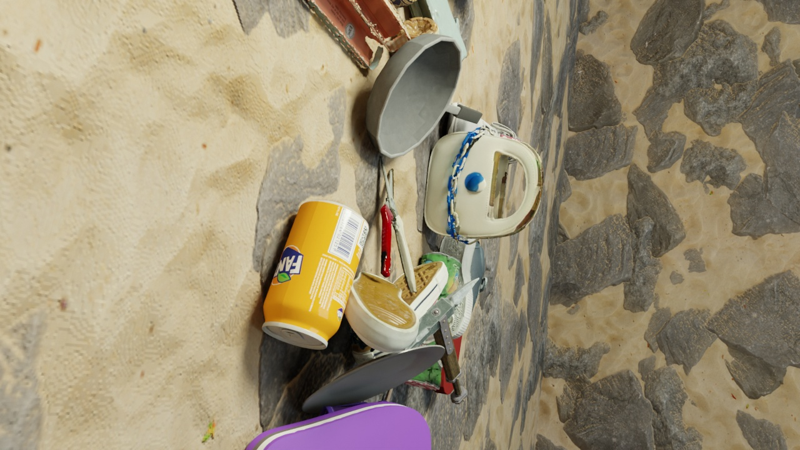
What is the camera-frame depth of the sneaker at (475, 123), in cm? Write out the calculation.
Edges: (448, 127), (517, 137)
Physical span across the line of sight: about 13.8 cm
Span in the image = sqrt((517 - 448)^2 + (137 - 127)^2) = 70 px
Focal length: about 570 px
Distance = focal length * physical span / span in the image = 570 * 13.8 / 70 = 112.4 cm
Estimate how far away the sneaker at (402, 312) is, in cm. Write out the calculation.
Edges: (347, 300), (438, 299)
Physical span across the line of sight: about 13.3 cm
Span in the image = sqrt((438 - 347)^2 + (300 - 299)^2) = 91 px
Distance = focal length * physical span / span in the image = 570 * 13.3 / 91 = 83.3 cm
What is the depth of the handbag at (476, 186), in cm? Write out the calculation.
Edges: (425, 186), (542, 186)
Physical span across the line of sight: about 19.8 cm
Span in the image = 542 - 425 = 117 px
Distance = focal length * physical span / span in the image = 570 * 19.8 / 117 = 96.5 cm
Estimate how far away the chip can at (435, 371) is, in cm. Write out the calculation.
Edges: (441, 252), (427, 389)
Physical span across the line of sight: about 23.2 cm
Span in the image = sqrt((441 - 427)^2 + (389 - 252)^2) = 138 px
Distance = focal length * physical span / span in the image = 570 * 23.2 / 138 = 95.8 cm
